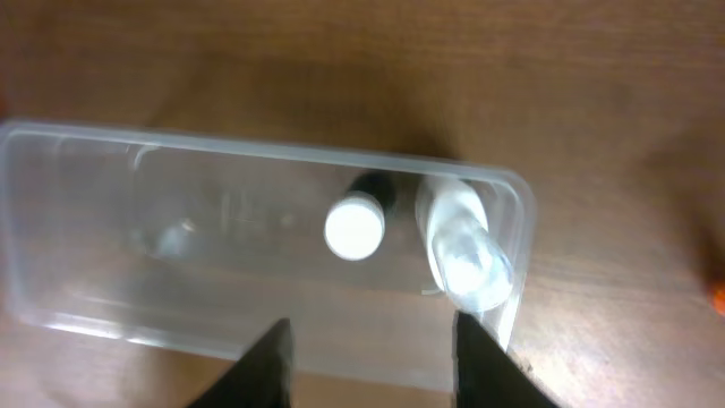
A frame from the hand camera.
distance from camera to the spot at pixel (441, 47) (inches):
11
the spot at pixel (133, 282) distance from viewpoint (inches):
14
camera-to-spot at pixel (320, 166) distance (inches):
12
